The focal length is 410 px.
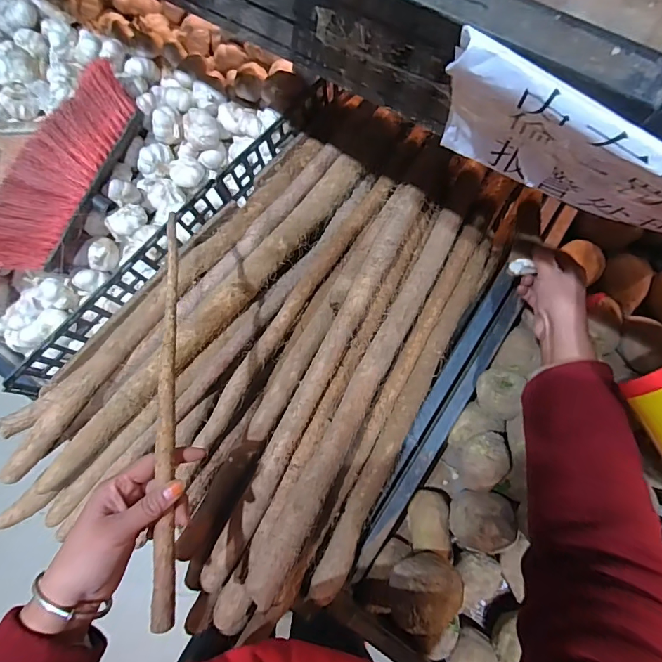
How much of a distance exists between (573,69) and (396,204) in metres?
0.35

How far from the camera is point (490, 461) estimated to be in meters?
0.49

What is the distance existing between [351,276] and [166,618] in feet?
1.26

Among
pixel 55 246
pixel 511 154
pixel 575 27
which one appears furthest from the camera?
pixel 55 246

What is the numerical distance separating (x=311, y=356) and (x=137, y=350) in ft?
0.78

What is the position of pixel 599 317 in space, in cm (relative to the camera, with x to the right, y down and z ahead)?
(37.9, -1.9, 57.7)

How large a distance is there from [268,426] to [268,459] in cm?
3.9

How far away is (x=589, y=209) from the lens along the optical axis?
0.26 m

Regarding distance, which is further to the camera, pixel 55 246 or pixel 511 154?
pixel 55 246

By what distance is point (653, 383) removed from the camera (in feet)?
0.98

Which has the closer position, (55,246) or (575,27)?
(575,27)

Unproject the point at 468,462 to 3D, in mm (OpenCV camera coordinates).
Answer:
(171, 164, 511)

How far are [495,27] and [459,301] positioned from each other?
0.40 meters

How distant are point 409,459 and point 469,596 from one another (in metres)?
0.18

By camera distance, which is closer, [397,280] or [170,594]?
[170,594]

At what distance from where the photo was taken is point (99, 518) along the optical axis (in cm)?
32.1

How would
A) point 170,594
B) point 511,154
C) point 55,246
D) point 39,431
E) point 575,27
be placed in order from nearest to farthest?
point 575,27 → point 511,154 → point 170,594 → point 39,431 → point 55,246

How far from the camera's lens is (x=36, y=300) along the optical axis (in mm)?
606

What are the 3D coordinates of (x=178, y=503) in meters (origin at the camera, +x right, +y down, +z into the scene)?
(-0.129, 0.146, 0.347)

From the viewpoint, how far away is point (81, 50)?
725mm

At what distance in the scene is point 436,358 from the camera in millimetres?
534

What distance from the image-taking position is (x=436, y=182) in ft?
1.83

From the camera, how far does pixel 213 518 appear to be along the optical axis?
45.4 cm
